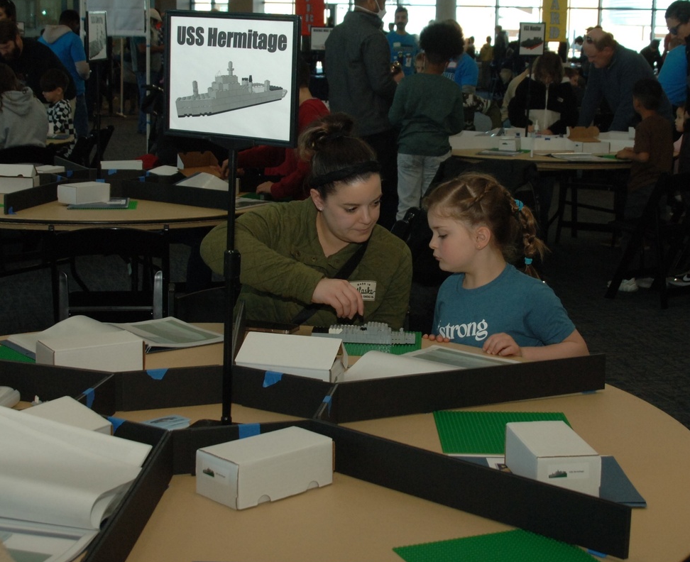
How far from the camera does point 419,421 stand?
1417 millimetres

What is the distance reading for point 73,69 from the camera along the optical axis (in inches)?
311

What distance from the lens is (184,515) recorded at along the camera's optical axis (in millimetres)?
1077

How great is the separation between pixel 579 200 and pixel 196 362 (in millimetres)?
7152

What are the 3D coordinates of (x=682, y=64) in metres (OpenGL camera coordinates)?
(2.46, 1.58, -6.26)

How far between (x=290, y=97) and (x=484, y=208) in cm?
109

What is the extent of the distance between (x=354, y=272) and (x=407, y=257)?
0.16 m

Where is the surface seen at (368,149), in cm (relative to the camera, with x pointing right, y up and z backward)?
(6, 34, -223)

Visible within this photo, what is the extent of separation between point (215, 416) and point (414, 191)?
4283mm

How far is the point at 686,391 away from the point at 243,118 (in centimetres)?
277

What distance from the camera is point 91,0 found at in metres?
6.27

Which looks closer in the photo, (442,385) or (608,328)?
(442,385)

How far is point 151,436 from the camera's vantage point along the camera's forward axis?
46.5 inches

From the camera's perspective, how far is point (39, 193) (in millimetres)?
3389

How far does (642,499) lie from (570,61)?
1502 cm

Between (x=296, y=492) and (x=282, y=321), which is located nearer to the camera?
(x=296, y=492)

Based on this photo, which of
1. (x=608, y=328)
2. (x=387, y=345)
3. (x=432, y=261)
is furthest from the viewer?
(x=608, y=328)

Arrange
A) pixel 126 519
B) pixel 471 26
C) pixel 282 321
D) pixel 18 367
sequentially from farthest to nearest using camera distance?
pixel 471 26 > pixel 282 321 > pixel 18 367 > pixel 126 519

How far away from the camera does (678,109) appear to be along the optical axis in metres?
6.20

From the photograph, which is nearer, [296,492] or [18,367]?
[296,492]

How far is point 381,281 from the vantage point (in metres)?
2.27

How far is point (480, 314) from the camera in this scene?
212 centimetres

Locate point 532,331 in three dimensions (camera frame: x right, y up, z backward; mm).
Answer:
(451, -121, -2068)
